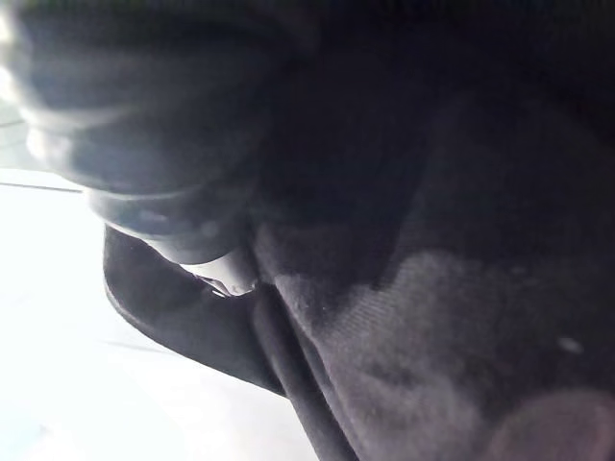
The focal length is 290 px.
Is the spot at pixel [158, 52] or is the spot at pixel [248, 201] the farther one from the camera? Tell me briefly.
The spot at pixel [248, 201] is the farther one.
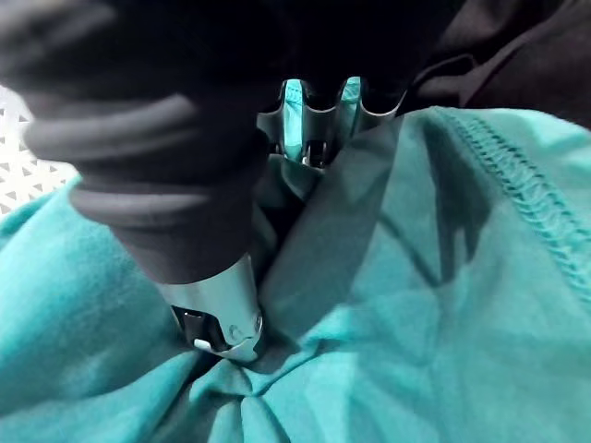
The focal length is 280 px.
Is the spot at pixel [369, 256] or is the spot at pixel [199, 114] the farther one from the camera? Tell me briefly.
The spot at pixel [369, 256] is the farther one.
